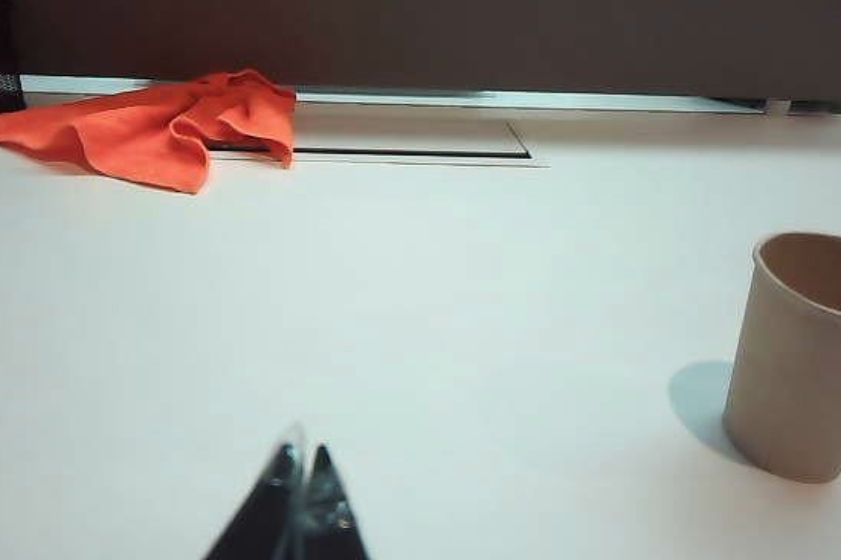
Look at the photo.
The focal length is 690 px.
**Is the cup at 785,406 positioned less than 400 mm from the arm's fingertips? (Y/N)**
Y

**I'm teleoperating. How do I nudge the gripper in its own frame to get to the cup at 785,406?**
right by 186 mm, down by 145 mm, forward by 154 mm

